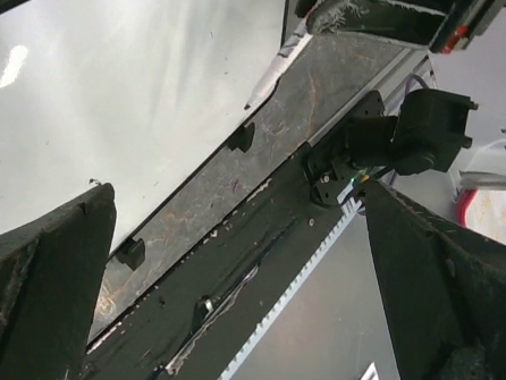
What distance is the whiteboard located at (116, 79) from the camera at? Answer: 246 millimeters
Sideways distance, fingertips to the whiteboard located at (116, 79)? Answer: left by 68 millimeters
